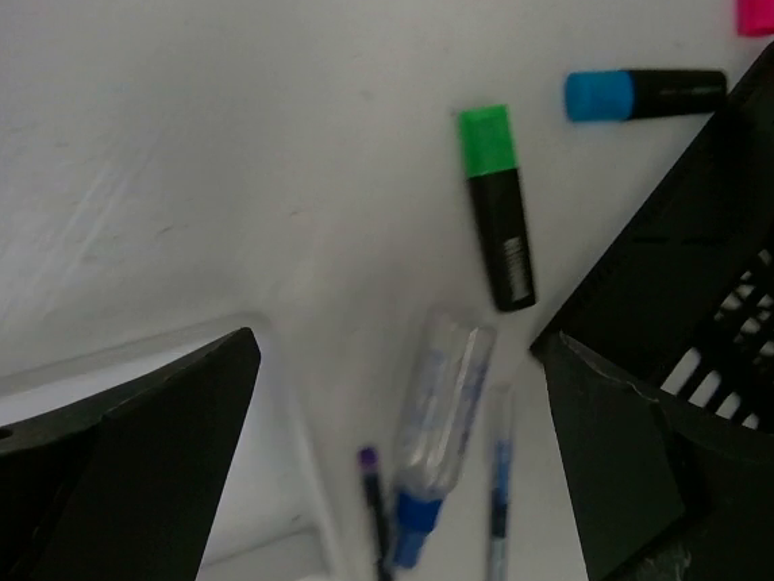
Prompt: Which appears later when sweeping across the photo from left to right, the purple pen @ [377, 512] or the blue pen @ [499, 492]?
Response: the blue pen

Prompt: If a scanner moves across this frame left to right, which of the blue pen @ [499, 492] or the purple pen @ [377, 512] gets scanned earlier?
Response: the purple pen

